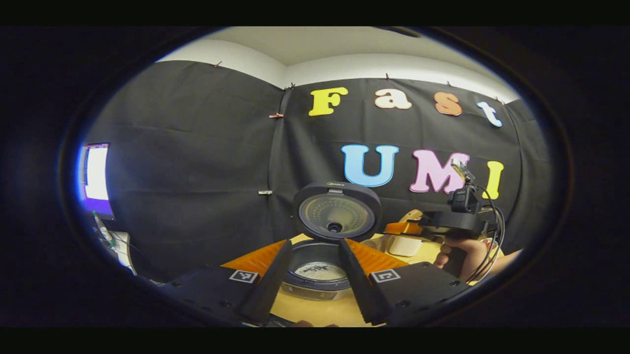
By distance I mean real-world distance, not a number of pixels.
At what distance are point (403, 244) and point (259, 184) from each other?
1039 millimetres

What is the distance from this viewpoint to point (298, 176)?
1.10 metres

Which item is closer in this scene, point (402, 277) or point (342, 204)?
point (402, 277)

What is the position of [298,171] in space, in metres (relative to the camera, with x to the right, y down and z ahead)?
(-0.116, -0.066, 1.091)

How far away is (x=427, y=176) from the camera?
73.6 cm

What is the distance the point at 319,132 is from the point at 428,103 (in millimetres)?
778

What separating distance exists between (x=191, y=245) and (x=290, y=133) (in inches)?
44.05

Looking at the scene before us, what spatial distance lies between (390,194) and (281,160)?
813 mm

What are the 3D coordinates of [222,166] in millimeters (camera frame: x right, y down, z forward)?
(-593, -95, 875)

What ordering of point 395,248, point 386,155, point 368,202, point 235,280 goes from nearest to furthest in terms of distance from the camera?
point 235,280 < point 368,202 < point 395,248 < point 386,155

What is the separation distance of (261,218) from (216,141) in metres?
0.74

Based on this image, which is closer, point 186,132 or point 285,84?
point 186,132

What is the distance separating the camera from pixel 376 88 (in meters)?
0.80

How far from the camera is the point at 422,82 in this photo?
656 millimetres

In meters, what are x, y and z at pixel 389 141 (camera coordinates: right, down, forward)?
(0.431, -0.254, 0.820)

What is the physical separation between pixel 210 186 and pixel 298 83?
1201 mm

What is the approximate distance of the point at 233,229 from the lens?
0.97 m

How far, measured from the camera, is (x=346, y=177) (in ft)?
3.08

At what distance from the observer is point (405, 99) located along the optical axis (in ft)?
2.41

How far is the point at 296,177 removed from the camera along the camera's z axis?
111.7 cm

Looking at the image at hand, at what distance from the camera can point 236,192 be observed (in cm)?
99.1

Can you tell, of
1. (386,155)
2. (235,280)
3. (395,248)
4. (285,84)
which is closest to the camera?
(235,280)
